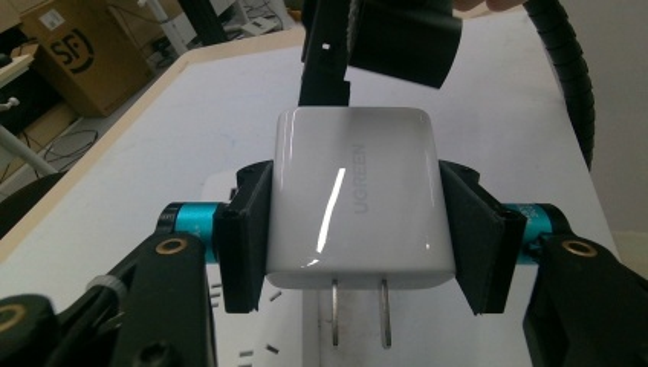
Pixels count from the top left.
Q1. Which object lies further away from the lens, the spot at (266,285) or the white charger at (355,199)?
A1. The spot at (266,285) lies farther out.

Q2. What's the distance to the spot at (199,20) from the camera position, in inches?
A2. Its depth is about 56.7 inches.

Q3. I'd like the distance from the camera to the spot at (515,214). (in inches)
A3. Its depth is about 2.9 inches.

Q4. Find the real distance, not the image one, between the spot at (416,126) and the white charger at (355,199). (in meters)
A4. Somewhere around 0.037 meters.

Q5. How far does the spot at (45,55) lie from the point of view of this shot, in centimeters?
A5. 232.7 centimeters.

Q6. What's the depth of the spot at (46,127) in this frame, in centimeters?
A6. 256.9 centimeters or so.

